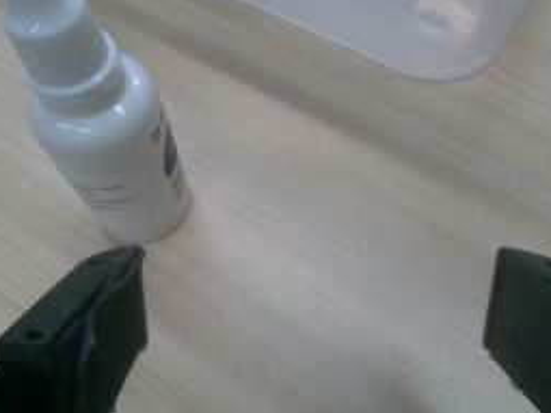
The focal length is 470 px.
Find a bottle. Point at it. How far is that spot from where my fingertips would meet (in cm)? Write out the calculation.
Where the fingertips would meet: at (308, 267), depth ≈ 11.2 cm
Bottle: at (102, 120), depth ≈ 10.1 cm
Forward = object depth − fingertip depth = 10.1 − 11.2 = -1.1 cm
Right of the fingertips ≈ -4.5 cm
Down from the fingertips ≈ -3.2 cm
Straight-line distance = √(forward² + right² + down²) = √((-1.1)² + (-4.5)² + (-3.2)²) = 5.6 cm
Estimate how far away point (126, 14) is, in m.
0.189
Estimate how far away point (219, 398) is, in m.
0.128
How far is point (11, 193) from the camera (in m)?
0.156
